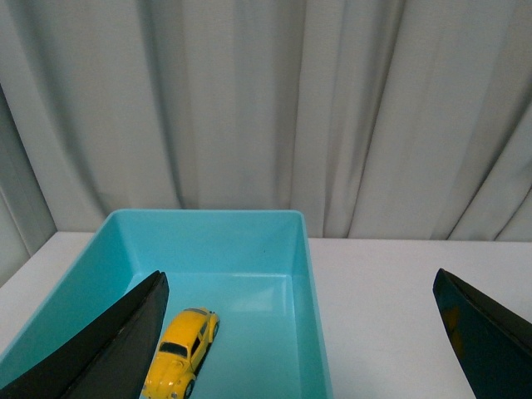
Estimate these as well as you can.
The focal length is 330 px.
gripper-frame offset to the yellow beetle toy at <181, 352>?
0.088 m left / 0.208 m down / 0.124 m forward
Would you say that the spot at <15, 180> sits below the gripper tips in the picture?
no
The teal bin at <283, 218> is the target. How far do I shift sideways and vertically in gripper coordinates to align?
0.013 m right / 0.156 m down
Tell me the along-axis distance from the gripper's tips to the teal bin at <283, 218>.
0.277 m
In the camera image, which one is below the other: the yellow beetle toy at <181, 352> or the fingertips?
the yellow beetle toy at <181, 352>
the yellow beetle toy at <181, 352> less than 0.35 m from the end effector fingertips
yes
